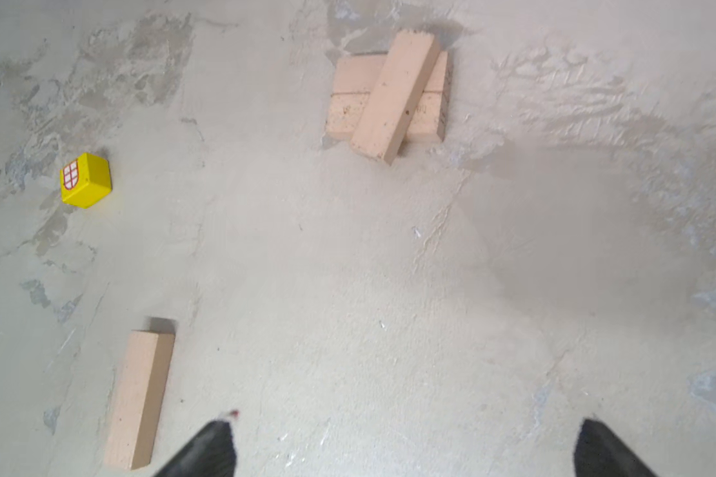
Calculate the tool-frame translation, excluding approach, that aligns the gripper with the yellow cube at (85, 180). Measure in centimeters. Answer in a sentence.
The in-plane displacement from the gripper axis to the yellow cube at (85, 180) amounts to 23.8 cm to the left and 4.7 cm down.

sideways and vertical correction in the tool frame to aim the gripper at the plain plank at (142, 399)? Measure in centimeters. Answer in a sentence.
The in-plane displacement from the gripper axis to the plain plank at (142, 399) amounts to 16.1 cm to the left and 13.7 cm down.

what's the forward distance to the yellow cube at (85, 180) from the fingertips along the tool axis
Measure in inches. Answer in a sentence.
The approach-axis offset between the TCP and the yellow cube at (85, 180) is 9.6 in.

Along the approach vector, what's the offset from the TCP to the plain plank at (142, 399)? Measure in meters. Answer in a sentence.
To be level with the plain plank at (142, 399), the gripper must still advance 0.132 m.

